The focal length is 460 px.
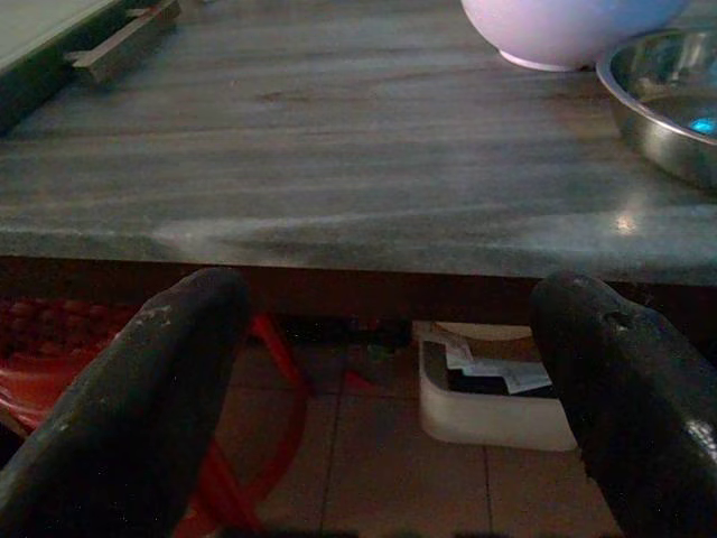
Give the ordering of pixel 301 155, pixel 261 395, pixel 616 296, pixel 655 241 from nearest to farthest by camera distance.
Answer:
pixel 616 296
pixel 655 241
pixel 301 155
pixel 261 395

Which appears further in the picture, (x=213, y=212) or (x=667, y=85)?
(x=667, y=85)

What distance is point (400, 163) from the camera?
0.207m

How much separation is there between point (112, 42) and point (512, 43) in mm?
243

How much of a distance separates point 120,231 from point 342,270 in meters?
0.092

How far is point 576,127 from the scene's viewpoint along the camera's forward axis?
0.222 meters

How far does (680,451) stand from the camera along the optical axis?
5.9 centimetres

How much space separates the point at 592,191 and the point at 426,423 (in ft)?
2.460

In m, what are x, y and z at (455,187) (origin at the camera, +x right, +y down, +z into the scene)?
(0.038, -0.034, 0.192)

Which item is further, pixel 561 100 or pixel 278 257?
pixel 561 100

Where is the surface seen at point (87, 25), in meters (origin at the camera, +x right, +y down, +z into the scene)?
(-0.184, -0.162, 0.301)

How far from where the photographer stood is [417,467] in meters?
0.821

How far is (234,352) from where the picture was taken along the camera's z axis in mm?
92

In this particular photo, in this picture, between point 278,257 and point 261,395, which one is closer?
point 278,257

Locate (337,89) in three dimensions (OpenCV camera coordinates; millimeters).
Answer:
(-15, -104, 263)

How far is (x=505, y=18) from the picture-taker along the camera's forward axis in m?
0.243

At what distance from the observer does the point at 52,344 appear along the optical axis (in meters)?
0.439

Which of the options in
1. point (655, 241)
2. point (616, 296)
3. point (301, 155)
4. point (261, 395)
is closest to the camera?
point (616, 296)

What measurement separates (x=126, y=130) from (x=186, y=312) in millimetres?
209

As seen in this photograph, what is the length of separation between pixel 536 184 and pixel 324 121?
0.111 metres

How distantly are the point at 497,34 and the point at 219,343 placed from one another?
0.815ft

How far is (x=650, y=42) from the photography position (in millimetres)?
227

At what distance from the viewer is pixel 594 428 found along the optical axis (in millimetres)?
76
